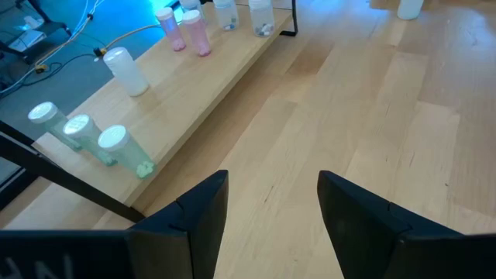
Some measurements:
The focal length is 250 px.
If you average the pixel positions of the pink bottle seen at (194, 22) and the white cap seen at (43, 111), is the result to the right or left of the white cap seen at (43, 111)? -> right
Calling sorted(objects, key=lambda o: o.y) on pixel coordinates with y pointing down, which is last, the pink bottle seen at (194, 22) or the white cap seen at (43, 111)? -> the white cap
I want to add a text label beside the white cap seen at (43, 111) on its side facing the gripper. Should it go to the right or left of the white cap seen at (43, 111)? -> right
